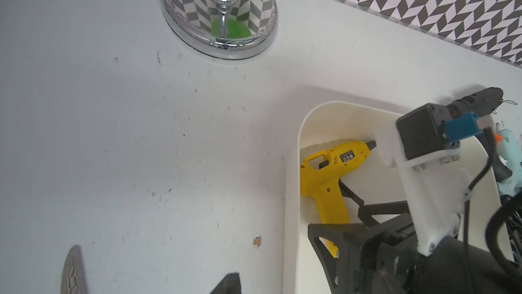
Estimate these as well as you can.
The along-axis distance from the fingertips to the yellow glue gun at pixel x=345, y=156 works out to 17 centimeters.
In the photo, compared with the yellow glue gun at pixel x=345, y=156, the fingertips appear lower.
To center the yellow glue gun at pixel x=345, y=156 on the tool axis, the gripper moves 8 centimeters right and 4 centimeters down.
